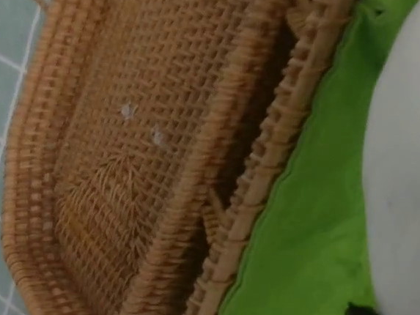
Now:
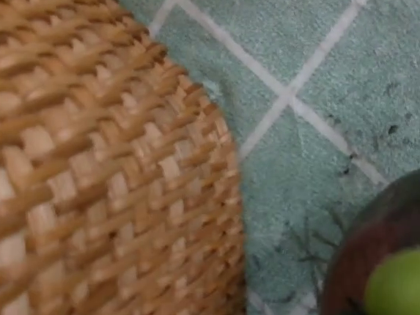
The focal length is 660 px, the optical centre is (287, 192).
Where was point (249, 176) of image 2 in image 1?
out of view
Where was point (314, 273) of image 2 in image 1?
out of view
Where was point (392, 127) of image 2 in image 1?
out of view
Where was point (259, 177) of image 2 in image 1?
out of view
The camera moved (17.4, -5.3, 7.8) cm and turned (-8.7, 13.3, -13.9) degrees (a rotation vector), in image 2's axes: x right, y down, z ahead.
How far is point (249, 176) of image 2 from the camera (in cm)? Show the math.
Match in image 1: out of view, so can't triangulate
Depth ≈ 17.3 cm
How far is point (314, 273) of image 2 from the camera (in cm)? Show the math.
Match in image 1: out of view, so can't triangulate
Depth ≈ 17.2 cm
